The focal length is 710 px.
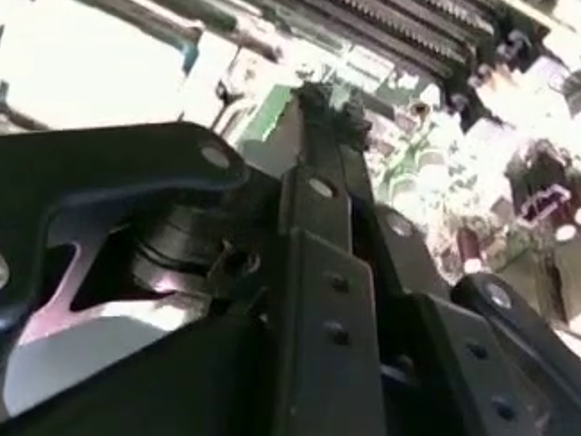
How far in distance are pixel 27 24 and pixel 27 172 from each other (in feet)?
0.319

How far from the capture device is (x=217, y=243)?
113 mm

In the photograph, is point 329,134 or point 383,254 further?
point 329,134

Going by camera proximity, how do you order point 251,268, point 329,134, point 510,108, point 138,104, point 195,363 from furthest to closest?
point 138,104 > point 510,108 > point 329,134 > point 251,268 > point 195,363

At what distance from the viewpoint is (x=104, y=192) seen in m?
0.092

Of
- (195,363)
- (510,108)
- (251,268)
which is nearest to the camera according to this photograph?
(195,363)

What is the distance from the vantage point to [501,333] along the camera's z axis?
0.111m

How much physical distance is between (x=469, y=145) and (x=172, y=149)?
0.354ft

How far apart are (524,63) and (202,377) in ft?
0.361

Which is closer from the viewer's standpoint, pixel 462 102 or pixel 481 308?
pixel 481 308

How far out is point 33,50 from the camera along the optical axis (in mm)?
174

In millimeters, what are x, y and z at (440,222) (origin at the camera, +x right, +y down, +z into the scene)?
(45, 1, 216)

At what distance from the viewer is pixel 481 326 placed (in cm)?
9.8

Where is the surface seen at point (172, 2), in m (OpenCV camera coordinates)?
(-0.028, -0.052, 0.167)

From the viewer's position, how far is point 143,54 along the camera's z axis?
0.564 ft

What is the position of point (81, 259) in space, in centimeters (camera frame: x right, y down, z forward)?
(-2.9, 0.6, 9.7)

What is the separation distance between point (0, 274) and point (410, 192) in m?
0.146

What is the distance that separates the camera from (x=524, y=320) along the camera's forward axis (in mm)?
116

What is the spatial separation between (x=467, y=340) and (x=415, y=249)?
30 millimetres

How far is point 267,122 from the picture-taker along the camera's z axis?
188mm

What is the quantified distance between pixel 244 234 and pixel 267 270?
0.062 feet

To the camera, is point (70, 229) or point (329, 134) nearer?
point (70, 229)

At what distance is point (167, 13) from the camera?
0.167 m
